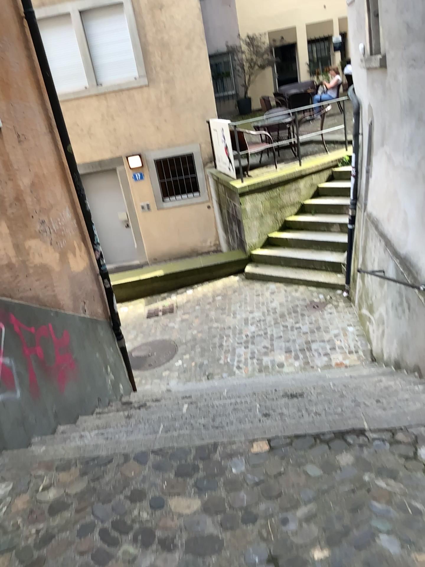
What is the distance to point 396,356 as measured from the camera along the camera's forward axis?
4.23 metres

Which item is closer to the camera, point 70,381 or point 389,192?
point 70,381

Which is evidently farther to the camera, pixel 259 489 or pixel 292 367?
pixel 292 367

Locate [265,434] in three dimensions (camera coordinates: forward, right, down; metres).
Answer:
(2.27, 0.26, 0.75)

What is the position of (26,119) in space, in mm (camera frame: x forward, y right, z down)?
(3377, -1325, -1130)

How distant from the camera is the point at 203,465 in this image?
7.00ft

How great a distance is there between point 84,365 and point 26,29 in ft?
8.40

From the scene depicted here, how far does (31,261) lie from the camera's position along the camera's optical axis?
317cm

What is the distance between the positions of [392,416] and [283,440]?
22.0 inches

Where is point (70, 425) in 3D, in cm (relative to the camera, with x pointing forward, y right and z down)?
(296, -88, 93)

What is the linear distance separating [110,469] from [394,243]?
10.5ft

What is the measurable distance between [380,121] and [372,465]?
10.9 feet

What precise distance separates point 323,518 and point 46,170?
307 centimetres

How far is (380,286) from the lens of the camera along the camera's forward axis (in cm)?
428

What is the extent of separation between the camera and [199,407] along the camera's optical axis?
121 inches

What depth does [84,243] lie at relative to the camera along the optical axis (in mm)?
4250

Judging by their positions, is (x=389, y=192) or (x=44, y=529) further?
(x=389, y=192)

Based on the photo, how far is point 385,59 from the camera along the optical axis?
4.02 m

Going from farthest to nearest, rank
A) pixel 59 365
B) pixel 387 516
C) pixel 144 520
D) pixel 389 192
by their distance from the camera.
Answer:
pixel 389 192, pixel 59 365, pixel 144 520, pixel 387 516

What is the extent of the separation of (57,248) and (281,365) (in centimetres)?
234

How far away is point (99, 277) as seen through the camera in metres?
4.62

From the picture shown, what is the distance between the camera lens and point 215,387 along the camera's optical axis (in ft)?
12.1

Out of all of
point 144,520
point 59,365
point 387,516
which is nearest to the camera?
point 387,516
